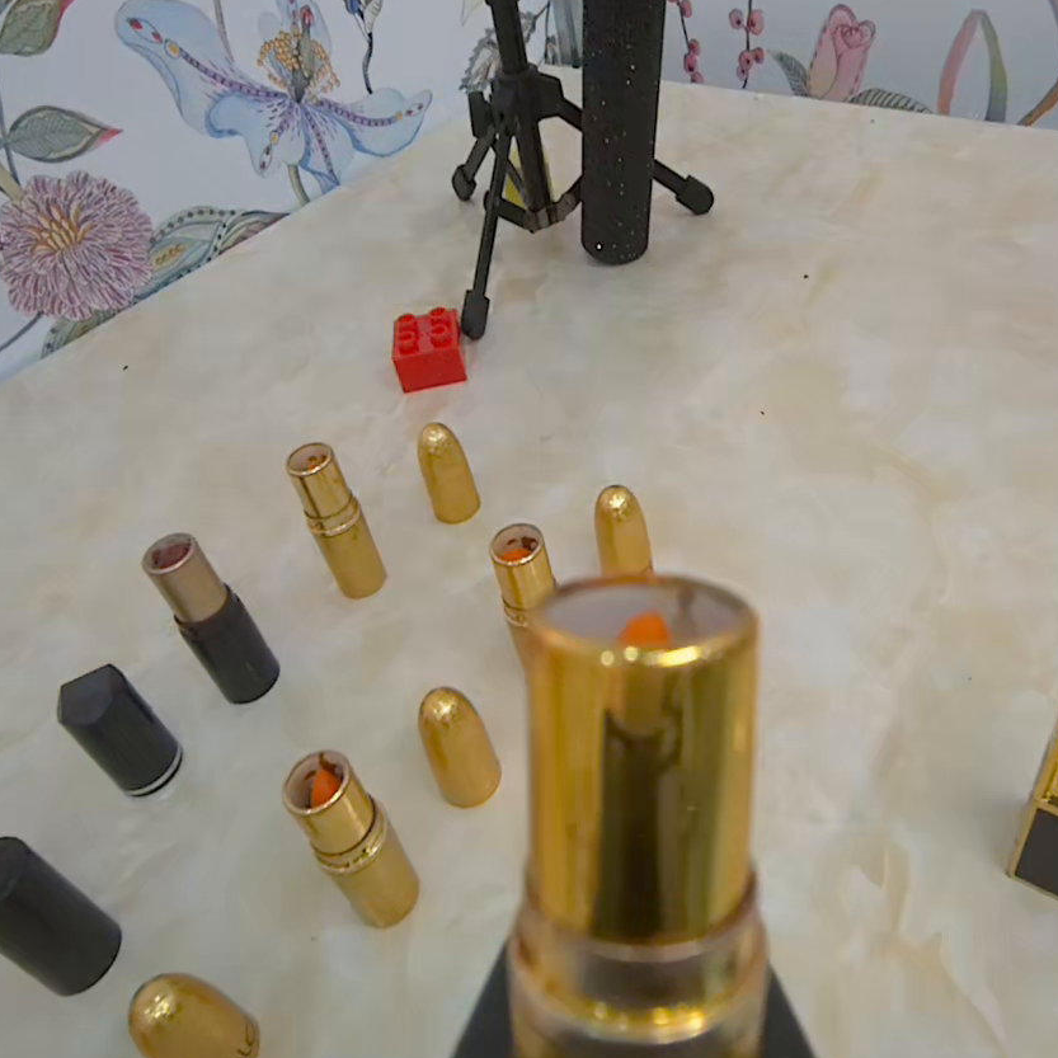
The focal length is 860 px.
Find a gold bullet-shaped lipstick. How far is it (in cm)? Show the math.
Pixel: (447, 475)
Edge pixels: (431, 423), (461, 521)
Size in pixels = √((461 − 431)² + (521 − 423)²) = 102 px
True size ≈ 4.0 cm
Depth = focal length × true size / size in pixels = 860 × 4.0 / 102 = 33.7 cm
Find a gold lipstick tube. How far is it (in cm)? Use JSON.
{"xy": [346, 824], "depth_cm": 21.1}
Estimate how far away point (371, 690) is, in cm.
30.0
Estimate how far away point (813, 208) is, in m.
0.509
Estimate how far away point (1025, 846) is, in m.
0.220
